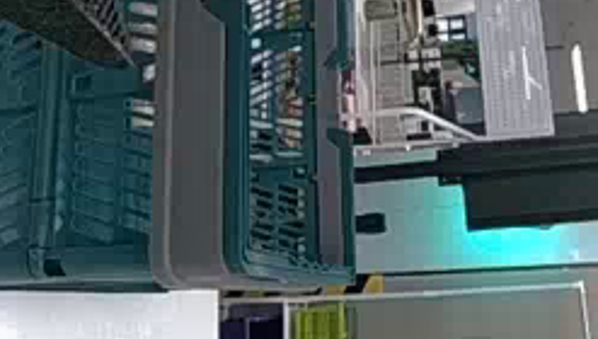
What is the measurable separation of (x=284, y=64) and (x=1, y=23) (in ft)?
1.058

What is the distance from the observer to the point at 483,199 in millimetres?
1551

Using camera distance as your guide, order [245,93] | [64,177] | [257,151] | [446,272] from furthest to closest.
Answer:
[446,272] > [257,151] > [64,177] > [245,93]

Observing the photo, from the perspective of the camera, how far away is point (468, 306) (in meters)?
2.131

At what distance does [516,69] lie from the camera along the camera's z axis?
160.3cm

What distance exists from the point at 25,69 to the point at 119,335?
0.316 meters

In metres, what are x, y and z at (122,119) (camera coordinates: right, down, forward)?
(-0.116, -0.032, 0.363)

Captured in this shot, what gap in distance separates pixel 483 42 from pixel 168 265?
62.15 inches

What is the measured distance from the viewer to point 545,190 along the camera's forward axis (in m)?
1.497

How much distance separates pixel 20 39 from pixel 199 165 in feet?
0.635

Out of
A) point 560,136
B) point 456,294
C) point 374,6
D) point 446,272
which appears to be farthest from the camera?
point 446,272

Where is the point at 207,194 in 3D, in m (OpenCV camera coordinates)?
(-0.053, 0.015, 0.313)

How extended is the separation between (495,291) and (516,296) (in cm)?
9.0

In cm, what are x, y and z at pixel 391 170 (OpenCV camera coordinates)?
(28.3, 0.5, 159.0)

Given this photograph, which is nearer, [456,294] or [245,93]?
[245,93]

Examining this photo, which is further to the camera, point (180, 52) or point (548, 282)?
point (548, 282)

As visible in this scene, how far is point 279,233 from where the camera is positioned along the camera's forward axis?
613 mm

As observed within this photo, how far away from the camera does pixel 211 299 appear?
789mm

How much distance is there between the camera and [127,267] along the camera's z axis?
1.078 feet

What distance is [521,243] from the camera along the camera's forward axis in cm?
213.2

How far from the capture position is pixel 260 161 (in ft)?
2.089

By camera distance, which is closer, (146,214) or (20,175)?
(146,214)

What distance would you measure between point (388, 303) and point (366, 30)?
1.179m
